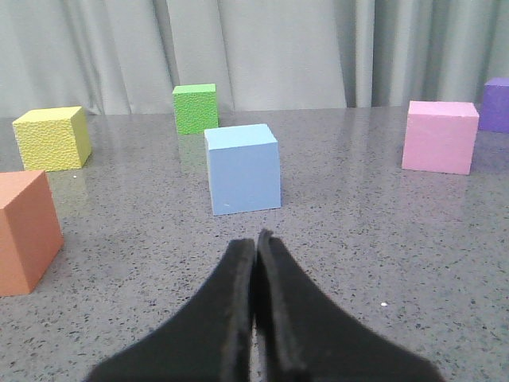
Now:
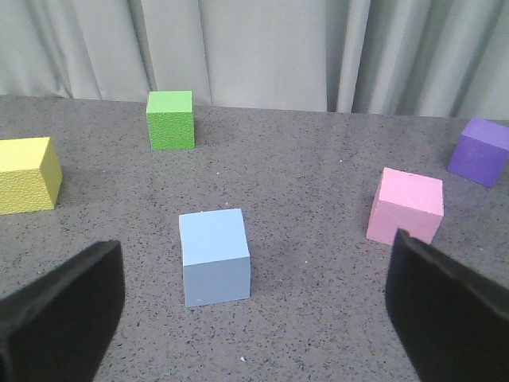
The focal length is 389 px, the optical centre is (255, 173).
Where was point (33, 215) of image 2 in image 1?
[61, 172]
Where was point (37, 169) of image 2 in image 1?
[68, 119]
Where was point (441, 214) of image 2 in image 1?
[477, 117]
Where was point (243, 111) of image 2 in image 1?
[265, 112]
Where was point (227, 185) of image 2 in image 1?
hidden
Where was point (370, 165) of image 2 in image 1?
[396, 131]
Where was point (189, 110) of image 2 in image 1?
[213, 90]
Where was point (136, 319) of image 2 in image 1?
[160, 224]
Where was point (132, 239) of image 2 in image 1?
[157, 181]
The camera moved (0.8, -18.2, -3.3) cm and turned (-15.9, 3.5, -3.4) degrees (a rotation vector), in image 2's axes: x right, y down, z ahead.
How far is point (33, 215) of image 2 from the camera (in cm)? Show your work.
In image 1: (61, 172)
Lens distortion: small
Corrected for the turn = (61, 172) rotated by (15.9, -3.5, 3.4) degrees = (24, 46)
Disparity in y = 46 − 215 = -169 px
Pixels from centre = 46 − 173 = -127 px
Depth = (focal length × move down − pixels from centre × move ahead) ÷ disparity = (389 × (-18.2) − (-127) × (-3.3)) ÷ (-169) = (-7079.8 − 419.1) ÷ (-169) = -7498.9 ÷ (-169) = 44.4 cm
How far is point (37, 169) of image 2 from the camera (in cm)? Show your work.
In image 1: (68, 119)
Lens distortion: small
Corrected for the turn = (68, 119) rotated by (15.9, -3.5, 3.4) degrees = (27, -16)
Disparity in y = -16 − 169 = -185 px
Pixels from centre = -16 − 173 = -189 px
Depth = (focal length × move down − pixels from centre × move ahead) ÷ disparity = (389 × (-18.2) − (-189) × (-3.3)) ÷ (-185) = (-7079.8 − 623.7) ÷ (-185) = -7703.5 ÷ (-185) = 41.6 cm
